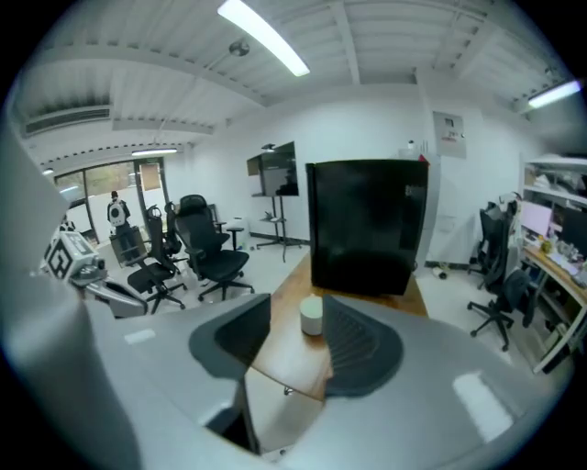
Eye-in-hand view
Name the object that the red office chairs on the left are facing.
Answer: The office chairs there are black, not red.
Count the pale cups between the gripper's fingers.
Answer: There is one pale cup between the fingers.
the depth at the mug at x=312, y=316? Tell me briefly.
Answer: The camera is 33 cm from the mug at x=312, y=316.
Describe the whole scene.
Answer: A wide fisheye view shows an office or lab with white walls, a ribbed white ceiling and strip lights. In the foreground, a gripper's dark fingers are on either side of a pale cup on a wooden surface, with a large glossy black object behind it. Black office chairs stand on the left, and a cluttered desk is on the right.
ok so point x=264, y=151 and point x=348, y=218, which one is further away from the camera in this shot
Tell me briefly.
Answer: Point x=264, y=151 lies farther out.
